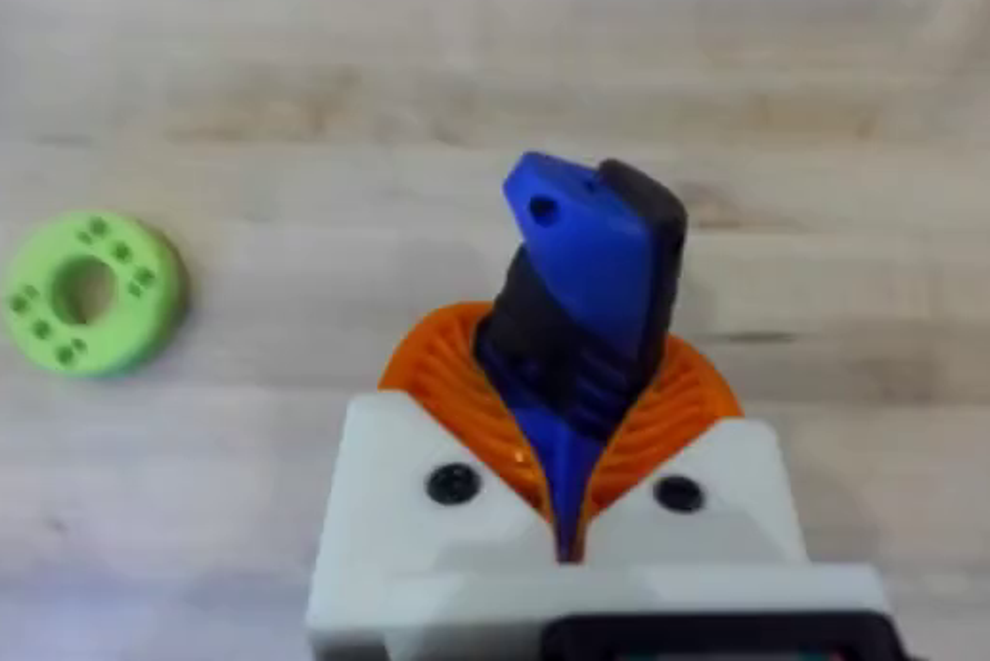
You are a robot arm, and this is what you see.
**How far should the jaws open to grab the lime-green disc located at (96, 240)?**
Approximately 95 millimetres

